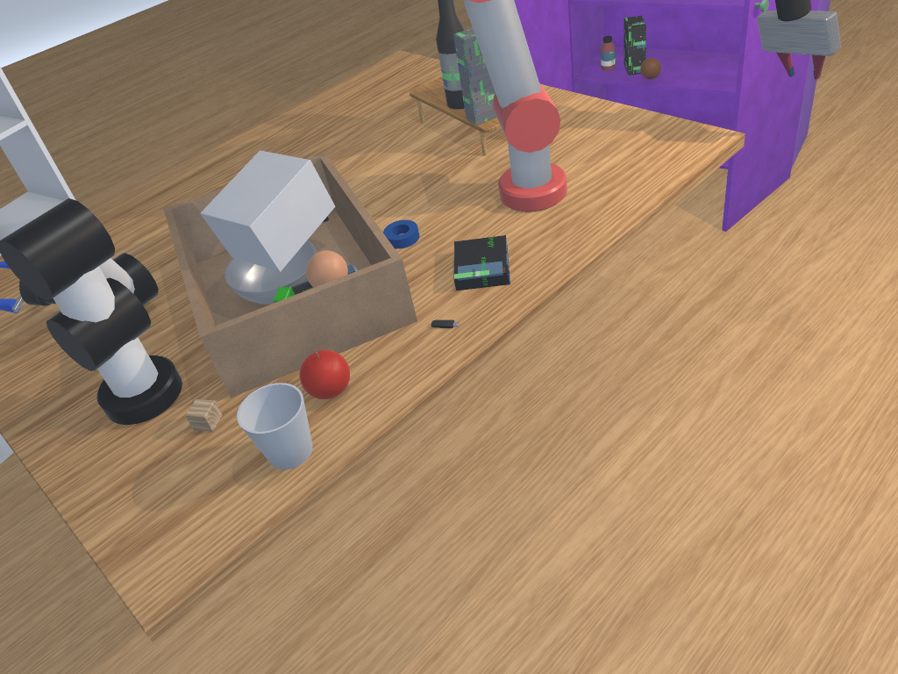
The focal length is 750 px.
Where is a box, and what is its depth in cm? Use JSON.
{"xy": [481, 263], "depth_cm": 120.2}
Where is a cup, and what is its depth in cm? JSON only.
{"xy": [273, 414], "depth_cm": 99.6}
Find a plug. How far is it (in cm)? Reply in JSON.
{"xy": [444, 324], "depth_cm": 113.6}
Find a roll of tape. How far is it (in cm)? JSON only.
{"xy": [403, 228], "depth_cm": 134.2}
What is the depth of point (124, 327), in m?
1.02
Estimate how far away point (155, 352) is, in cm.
120.7
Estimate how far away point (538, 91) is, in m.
1.23
